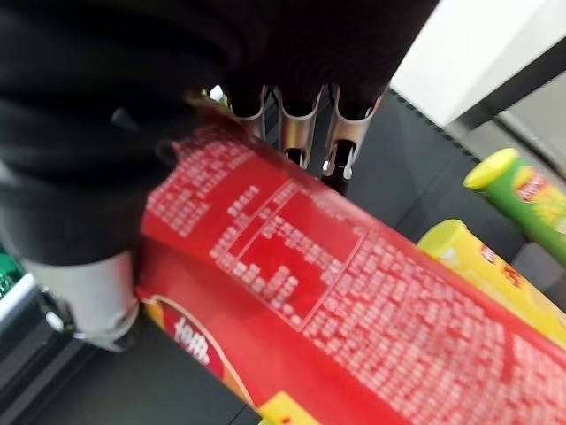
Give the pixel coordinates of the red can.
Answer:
(354,328)

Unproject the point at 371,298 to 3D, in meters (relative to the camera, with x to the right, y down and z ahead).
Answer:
(0.029, 0.021, 0.079)

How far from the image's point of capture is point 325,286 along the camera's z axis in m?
0.08

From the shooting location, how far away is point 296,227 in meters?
0.09

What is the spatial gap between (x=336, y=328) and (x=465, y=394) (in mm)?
36

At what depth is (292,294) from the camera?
0.254ft

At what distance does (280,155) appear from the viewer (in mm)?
102

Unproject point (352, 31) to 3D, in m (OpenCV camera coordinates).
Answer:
(0.019, -0.044, 0.063)

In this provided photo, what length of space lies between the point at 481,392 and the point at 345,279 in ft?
0.14

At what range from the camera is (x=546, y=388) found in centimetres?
7.3

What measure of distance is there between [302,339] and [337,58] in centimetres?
7.3

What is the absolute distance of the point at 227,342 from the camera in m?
0.08

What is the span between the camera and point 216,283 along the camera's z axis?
79mm

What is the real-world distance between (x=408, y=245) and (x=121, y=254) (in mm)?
83

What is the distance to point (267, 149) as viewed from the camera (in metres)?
0.10
